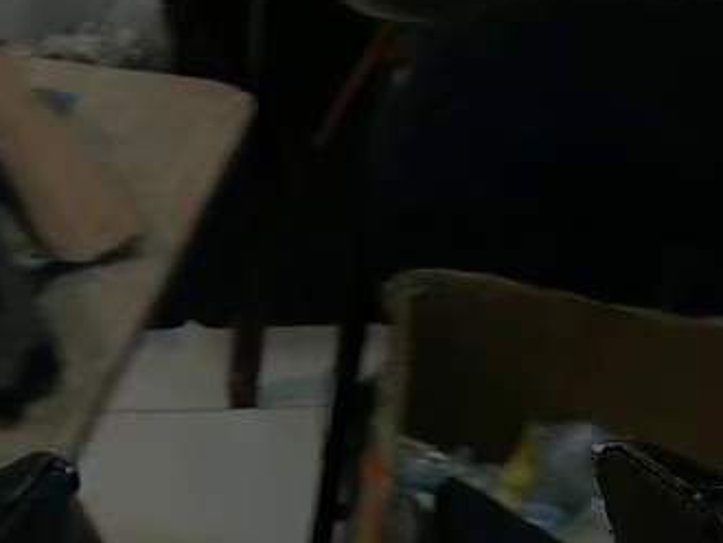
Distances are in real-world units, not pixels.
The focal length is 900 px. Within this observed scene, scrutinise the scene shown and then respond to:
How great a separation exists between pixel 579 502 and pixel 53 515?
588 mm

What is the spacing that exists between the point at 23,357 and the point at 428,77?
0.474m

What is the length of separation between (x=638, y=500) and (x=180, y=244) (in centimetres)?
26.5

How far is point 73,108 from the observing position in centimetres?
42.7

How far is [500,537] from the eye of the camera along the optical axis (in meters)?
0.522

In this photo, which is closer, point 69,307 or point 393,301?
point 69,307

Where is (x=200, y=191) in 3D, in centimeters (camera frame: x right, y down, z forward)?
(-6.8, -3.3, 38.3)

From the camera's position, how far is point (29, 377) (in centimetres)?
25.3

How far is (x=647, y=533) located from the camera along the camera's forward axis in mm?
101

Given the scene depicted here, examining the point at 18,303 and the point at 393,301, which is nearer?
the point at 18,303

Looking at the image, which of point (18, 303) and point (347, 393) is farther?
point (347, 393)

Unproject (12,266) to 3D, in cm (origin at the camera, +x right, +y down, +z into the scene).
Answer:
(-11.3, -0.2, 28.4)

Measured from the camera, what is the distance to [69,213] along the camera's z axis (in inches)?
12.92

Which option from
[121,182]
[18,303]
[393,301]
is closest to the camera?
[18,303]

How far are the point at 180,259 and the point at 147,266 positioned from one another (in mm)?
15

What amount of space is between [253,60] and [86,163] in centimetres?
71.1

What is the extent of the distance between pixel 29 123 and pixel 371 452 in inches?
11.06

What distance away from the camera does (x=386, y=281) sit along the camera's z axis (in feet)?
2.311

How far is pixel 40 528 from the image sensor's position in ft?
0.300

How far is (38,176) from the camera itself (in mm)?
340

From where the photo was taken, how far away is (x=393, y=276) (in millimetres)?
704

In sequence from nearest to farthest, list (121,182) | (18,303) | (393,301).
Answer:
1. (18,303)
2. (121,182)
3. (393,301)

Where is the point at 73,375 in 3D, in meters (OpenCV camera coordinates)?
(-0.089, 0.032, 0.273)
